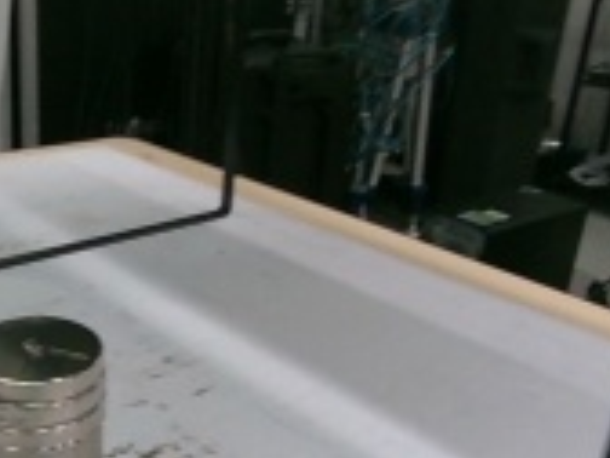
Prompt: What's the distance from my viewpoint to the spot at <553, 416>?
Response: About 0.37m from the camera.

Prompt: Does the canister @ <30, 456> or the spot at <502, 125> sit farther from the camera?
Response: The spot at <502, 125> is more distant.

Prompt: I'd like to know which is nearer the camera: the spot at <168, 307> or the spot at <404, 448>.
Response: Looks like the spot at <404, 448>.

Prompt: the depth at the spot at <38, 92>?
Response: Approximately 2.05m.

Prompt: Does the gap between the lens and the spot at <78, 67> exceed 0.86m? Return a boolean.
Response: true

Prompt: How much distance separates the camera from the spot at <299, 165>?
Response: The depth is 2.27m.

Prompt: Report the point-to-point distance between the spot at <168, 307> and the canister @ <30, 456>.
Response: ~0.23m

